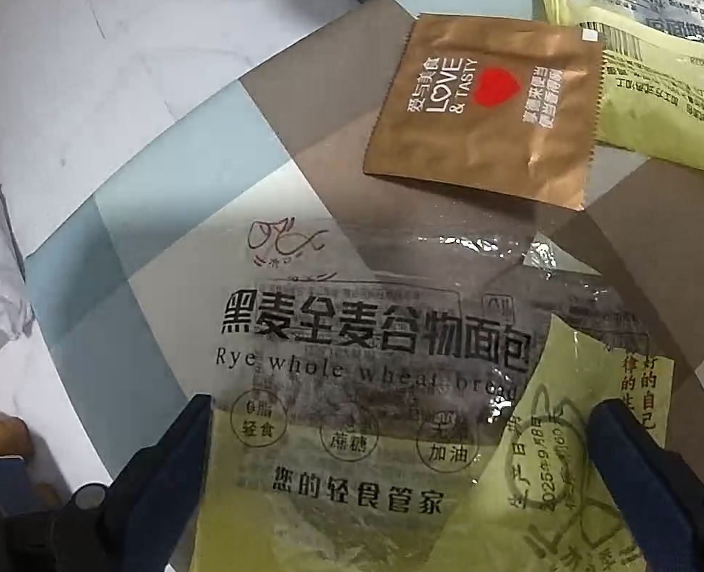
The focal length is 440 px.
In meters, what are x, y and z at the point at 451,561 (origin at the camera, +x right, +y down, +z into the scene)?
(0.019, 0.058, 0.078)

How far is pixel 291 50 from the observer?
0.13 metres

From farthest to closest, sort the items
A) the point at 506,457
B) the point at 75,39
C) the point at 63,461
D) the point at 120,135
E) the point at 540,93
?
the point at 75,39
the point at 120,135
the point at 63,461
the point at 540,93
the point at 506,457

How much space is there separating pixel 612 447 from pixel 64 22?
1216mm

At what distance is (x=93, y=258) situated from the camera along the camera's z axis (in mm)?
126

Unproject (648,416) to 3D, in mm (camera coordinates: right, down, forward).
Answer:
(75, 34, 92)

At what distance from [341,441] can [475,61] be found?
107mm

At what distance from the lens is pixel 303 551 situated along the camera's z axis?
0.09 m

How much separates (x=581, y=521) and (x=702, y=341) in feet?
0.23

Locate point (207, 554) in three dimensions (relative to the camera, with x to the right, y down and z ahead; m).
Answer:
(-0.037, 0.064, 0.089)

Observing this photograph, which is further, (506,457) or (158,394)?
(158,394)

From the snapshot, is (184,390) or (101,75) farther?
(101,75)

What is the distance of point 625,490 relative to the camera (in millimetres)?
74

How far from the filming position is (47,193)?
25.11 inches

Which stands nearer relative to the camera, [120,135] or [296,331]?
[296,331]

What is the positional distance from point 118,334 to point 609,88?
161 mm

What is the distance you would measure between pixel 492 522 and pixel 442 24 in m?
0.14

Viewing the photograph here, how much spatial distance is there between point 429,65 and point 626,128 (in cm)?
6.3

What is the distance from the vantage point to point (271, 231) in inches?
4.78

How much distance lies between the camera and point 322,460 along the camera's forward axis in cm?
9.0

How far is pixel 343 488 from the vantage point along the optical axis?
0.09 metres

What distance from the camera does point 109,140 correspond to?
0.64 meters

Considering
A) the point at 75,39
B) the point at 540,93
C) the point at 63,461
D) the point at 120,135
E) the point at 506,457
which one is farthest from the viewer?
the point at 75,39
